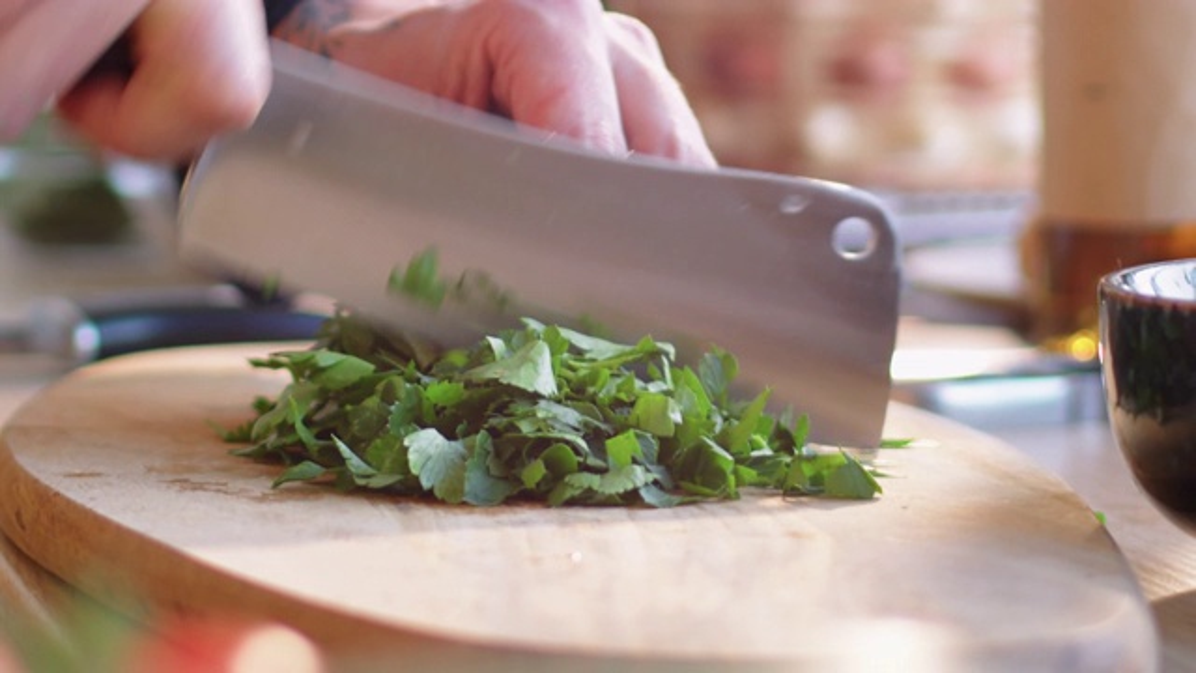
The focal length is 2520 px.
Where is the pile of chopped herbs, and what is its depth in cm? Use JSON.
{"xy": [535, 425], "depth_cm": 62.0}
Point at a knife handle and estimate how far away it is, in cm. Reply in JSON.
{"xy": [159, 322], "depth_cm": 93.6}
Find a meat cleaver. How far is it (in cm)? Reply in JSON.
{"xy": [550, 240], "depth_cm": 67.4}
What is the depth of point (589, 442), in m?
0.630
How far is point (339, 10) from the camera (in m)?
0.856
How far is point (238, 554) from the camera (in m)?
0.565
